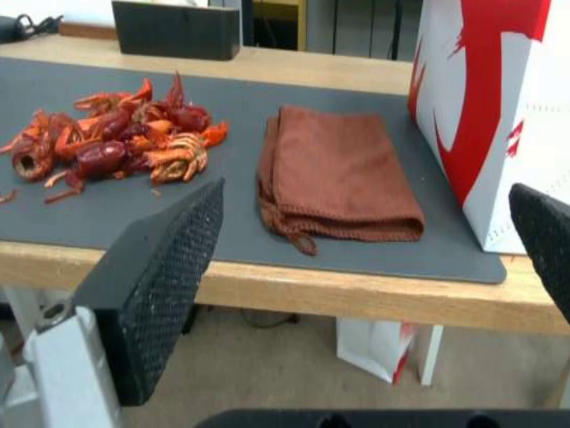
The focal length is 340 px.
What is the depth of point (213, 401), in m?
1.010
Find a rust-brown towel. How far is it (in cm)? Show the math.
Position in the image: (332, 180)
Edges: (257, 186), (400, 166)
Span in pixels = sqrt((400 - 257)^2 + (186 - 166)^2) = 144 px
True span ≈ 14.9 cm
Depth = focal length * true span / span in pixels = 340 * 14.9 / 144 = 35.2 cm
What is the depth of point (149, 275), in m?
0.078
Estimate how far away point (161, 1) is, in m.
0.707
